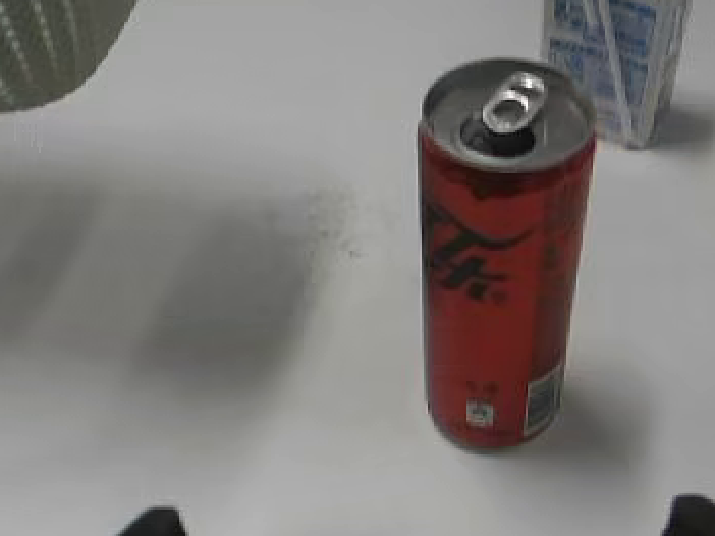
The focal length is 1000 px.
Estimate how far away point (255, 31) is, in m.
0.59
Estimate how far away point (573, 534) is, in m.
0.37
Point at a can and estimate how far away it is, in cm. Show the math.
Pixel: (508, 127)
Edge pixels: (423, 255), (578, 251)
Apparent size = sqrt((578 - 423)**2 + (255 - 251)**2) = 155 px
True size ~ 5.0 cm
Distance = focal length * true size / apparent size = 1000 * 5.0 / 155 = 32.3 cm
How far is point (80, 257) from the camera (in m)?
0.47
